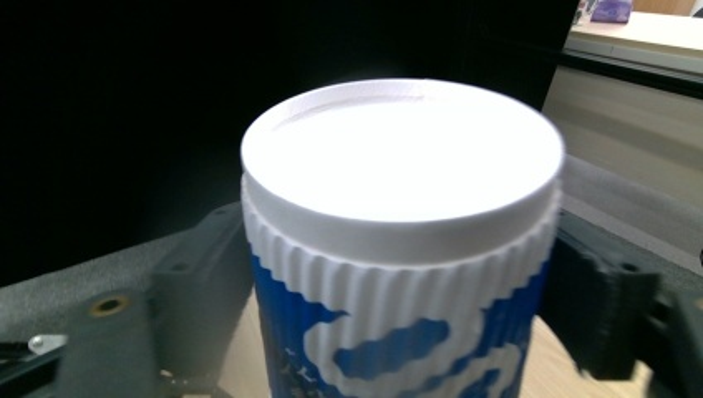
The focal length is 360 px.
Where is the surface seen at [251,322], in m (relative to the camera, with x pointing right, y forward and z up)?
(-0.134, 0.482, -0.167)

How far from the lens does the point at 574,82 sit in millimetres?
1476

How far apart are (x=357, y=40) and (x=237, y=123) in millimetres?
493

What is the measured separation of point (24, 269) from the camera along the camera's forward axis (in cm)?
123.1

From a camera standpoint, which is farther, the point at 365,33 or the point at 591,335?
the point at 365,33

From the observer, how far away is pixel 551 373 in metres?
0.40

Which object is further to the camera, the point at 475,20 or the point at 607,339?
the point at 475,20

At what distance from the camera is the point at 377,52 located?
127.1 cm

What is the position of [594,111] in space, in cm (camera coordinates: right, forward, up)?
(98.1, 144.1, 34.9)

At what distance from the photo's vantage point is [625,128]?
136.2 cm

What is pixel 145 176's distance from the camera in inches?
46.50

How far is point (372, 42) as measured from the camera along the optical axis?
125.0 centimetres

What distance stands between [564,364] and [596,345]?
0.42m

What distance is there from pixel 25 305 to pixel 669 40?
8.146 ft

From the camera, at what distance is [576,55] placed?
1.11 meters

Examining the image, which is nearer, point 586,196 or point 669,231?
point 669,231

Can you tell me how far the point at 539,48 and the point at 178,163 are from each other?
125.6 cm
